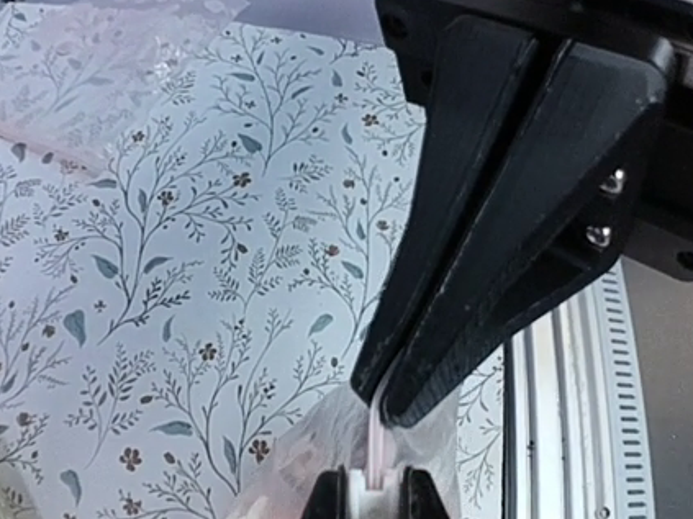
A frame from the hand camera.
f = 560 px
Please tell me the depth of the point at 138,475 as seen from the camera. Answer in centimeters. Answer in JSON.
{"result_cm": 36.9}

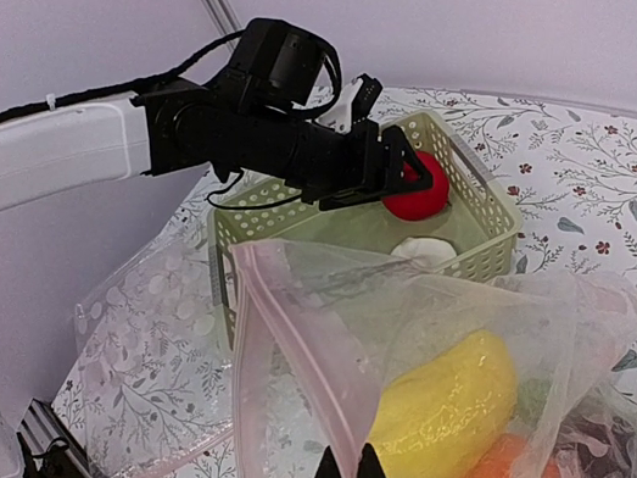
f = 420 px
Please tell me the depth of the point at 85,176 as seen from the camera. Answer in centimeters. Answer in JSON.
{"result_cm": 24.4}

